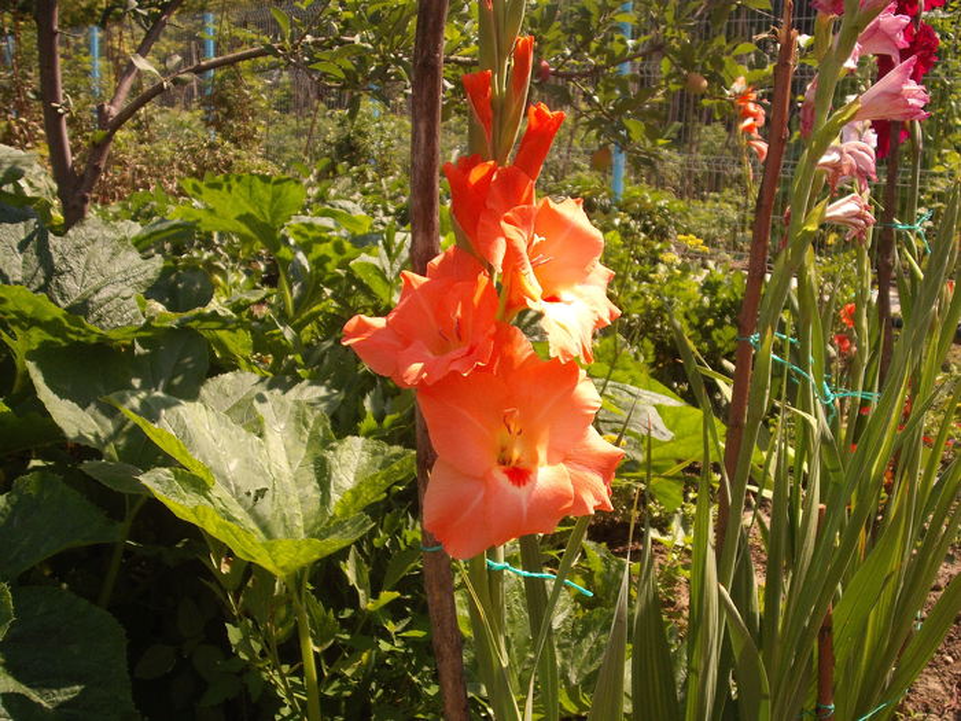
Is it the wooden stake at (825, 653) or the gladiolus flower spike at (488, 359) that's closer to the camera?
That's the gladiolus flower spike.
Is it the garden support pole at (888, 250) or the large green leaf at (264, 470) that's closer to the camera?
That's the large green leaf.
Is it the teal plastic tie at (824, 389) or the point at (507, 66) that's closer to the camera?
That's the point at (507, 66).
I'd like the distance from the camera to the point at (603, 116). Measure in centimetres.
It's about 177.6 cm away.
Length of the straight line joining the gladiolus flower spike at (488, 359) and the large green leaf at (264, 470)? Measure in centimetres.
Roughly 42.0 cm.
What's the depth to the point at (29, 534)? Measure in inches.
I'd estimate 48.6 in.
